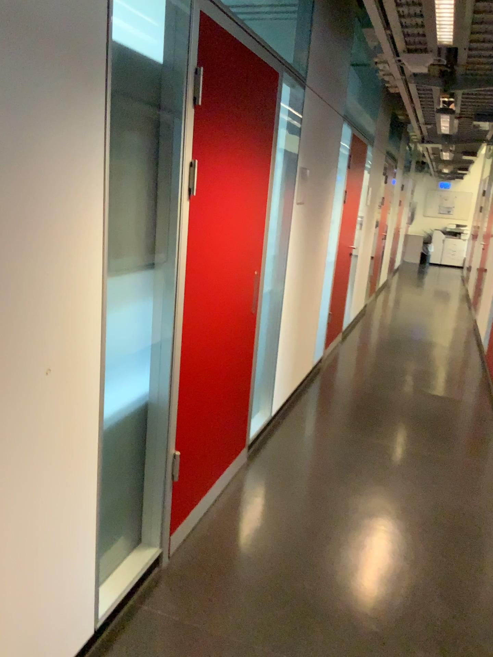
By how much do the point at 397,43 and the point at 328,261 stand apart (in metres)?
2.21

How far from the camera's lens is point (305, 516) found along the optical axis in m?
2.69

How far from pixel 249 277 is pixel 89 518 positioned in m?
1.49

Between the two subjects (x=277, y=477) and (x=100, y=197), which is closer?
(x=100, y=197)

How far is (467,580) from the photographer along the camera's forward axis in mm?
2328

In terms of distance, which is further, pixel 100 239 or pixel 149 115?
pixel 149 115

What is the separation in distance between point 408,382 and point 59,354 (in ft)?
13.2

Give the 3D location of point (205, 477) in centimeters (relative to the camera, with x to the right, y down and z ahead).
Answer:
(-19, 74, 260)

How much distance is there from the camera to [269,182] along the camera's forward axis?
9.44 feet

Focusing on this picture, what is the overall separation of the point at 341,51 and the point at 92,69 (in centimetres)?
318

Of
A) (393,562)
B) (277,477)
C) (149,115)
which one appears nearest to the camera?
(149,115)

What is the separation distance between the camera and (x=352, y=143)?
16.0 feet

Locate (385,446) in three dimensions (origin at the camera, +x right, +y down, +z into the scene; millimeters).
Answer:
(907, 815, 3539)

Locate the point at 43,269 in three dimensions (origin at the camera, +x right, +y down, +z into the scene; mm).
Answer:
(-468, -120, 1263)

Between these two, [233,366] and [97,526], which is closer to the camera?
[97,526]

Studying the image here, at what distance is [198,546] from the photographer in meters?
2.39

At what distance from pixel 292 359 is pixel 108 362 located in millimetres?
2475

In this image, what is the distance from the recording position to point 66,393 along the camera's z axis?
1.45 meters

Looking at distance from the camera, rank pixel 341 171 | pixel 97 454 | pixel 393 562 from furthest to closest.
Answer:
pixel 341 171 > pixel 393 562 > pixel 97 454

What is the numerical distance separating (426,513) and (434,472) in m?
0.50

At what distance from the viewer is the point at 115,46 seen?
166cm

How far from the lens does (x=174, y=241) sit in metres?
1.94

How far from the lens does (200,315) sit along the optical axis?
226 cm
